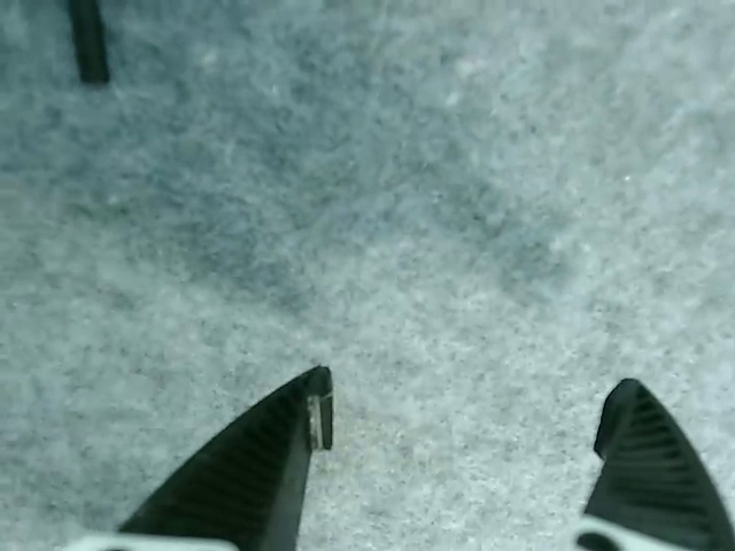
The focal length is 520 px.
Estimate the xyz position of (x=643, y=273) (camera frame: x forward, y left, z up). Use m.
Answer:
(0.133, -0.067, 0.001)

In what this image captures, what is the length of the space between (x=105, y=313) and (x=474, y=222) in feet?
0.32

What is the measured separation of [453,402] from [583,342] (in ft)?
0.13

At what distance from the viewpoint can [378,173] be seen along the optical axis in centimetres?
12.1

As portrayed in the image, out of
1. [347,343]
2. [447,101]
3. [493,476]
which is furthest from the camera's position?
[493,476]

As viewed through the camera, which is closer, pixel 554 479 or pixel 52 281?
pixel 52 281

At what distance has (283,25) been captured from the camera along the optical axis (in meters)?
0.11

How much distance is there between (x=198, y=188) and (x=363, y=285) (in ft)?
0.15

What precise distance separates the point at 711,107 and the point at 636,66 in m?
0.02

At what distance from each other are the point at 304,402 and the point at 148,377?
0.06 meters

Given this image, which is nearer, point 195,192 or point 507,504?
point 195,192

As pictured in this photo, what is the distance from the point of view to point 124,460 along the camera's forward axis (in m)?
0.16

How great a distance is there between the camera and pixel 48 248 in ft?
0.42

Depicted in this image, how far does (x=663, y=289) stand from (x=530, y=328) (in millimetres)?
35

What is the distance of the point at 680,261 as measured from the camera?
0.433 ft

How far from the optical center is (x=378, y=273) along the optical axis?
0.13 meters

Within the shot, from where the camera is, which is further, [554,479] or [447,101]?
[554,479]

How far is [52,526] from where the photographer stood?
0.550ft

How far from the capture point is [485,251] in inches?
5.12

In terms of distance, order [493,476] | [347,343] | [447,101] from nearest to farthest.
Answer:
[447,101] → [347,343] → [493,476]

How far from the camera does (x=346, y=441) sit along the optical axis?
0.507 ft

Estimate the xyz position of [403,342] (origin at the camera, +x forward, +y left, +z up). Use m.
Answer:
(0.141, -0.006, -0.018)

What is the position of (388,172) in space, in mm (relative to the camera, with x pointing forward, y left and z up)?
(121, -2, 24)
